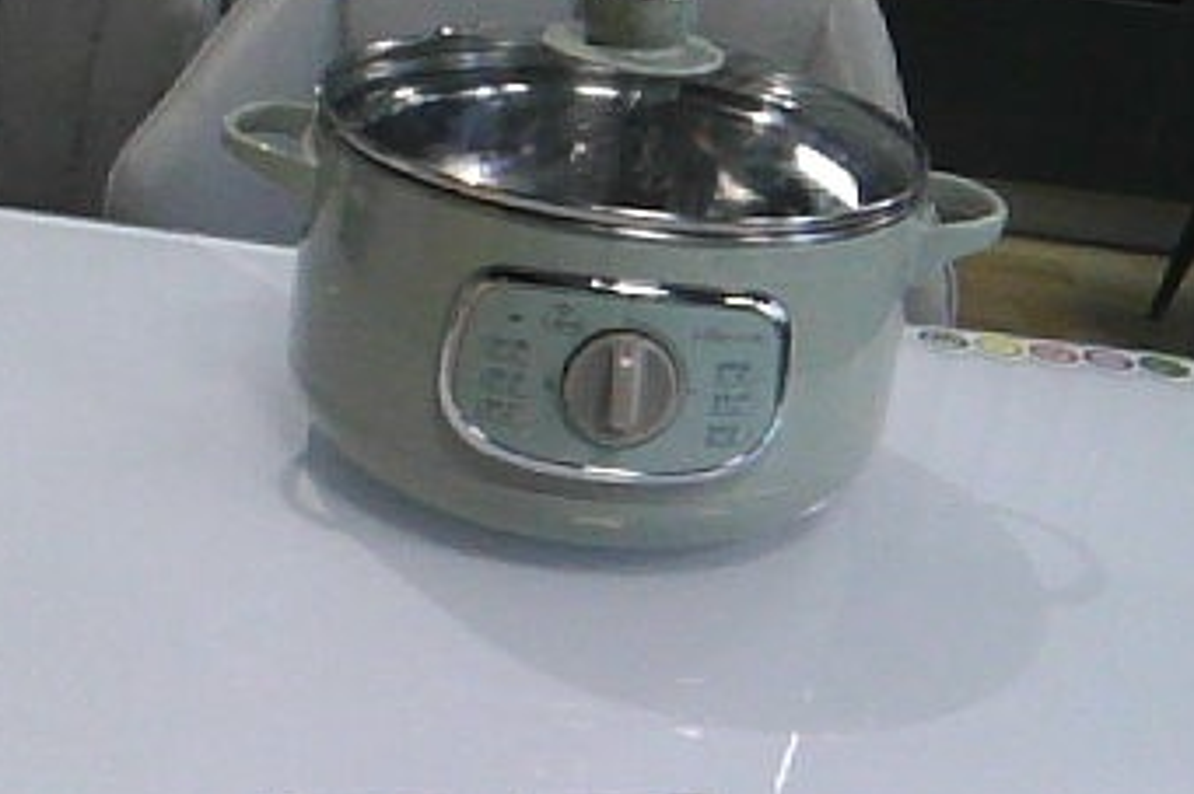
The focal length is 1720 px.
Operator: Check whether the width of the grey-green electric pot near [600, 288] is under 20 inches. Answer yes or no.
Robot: yes
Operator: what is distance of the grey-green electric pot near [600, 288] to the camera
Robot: 57.5 centimeters
